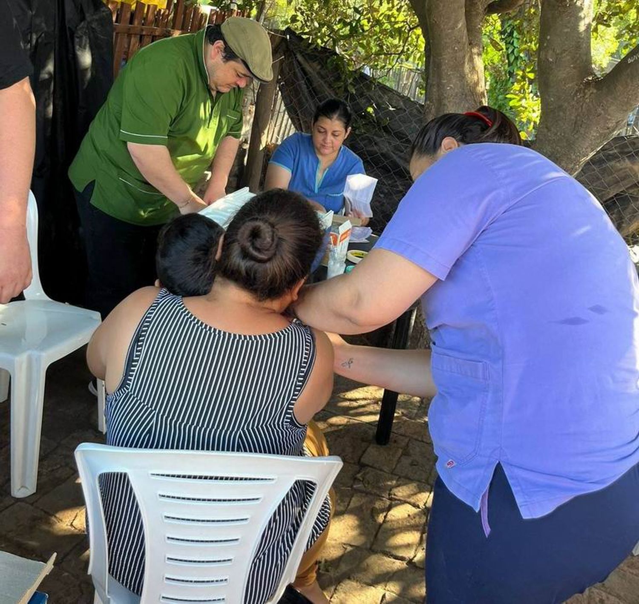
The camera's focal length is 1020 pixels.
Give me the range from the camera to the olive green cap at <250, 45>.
The camera is 3.46 m from the olive green cap at <250, 45>.
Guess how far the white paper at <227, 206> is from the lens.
3.20 m from the camera.
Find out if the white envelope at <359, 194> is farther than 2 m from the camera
Yes
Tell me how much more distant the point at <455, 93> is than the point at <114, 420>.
By about 2.02 m.
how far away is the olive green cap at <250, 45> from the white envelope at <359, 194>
About 1.07 m, straight-line.
